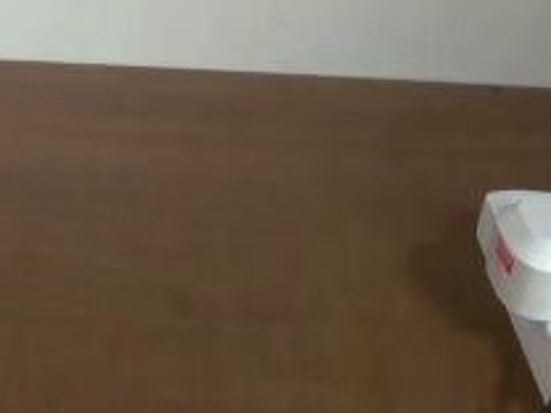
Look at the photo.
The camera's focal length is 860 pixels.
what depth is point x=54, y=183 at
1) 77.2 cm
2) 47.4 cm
2
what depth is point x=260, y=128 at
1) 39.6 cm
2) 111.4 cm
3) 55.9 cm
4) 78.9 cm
3
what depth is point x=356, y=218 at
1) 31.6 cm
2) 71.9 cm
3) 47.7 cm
3
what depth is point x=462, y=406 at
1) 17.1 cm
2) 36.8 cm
2
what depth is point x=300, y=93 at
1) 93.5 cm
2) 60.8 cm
2
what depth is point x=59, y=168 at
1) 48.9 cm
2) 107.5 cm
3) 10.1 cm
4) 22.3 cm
1
